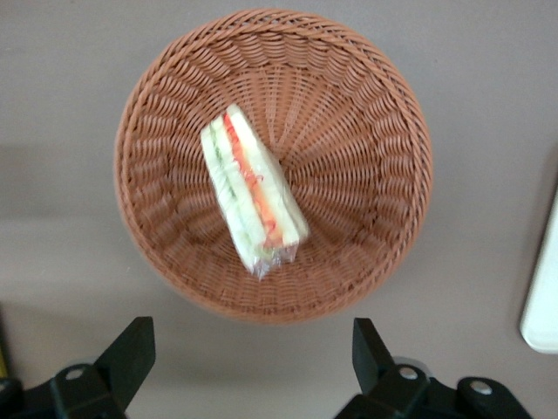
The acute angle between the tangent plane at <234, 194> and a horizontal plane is 46°.
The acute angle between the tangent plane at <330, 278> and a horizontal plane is 56°.
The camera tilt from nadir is 17°.
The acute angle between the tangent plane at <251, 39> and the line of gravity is 26°.
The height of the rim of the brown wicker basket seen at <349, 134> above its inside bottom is 1.7 inches.
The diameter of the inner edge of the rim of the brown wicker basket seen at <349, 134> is 10.7 inches.
